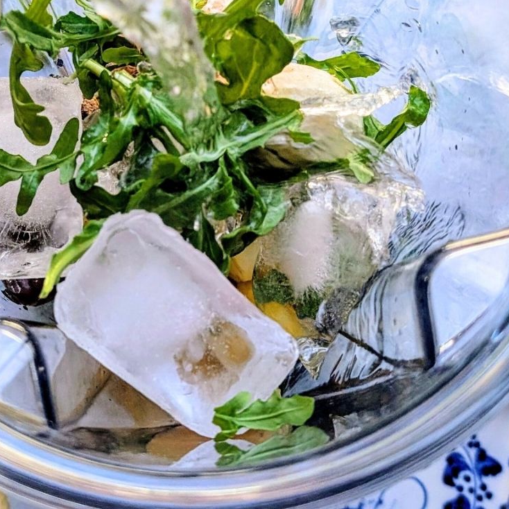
what is distance between the ice cube @ (x=170, y=321) and the arugula leaf @ (x=32, y=64)
Answer in inches. No need to be exact.
2 inches
How far from the surface at (x=71, y=292) is the surface at (x=374, y=40)?
1) 4 inches
2) 7 inches
1
Camera-to-arugula leaf @ (x=32, y=64) range?
1) 19 inches
2) 11 inches
2
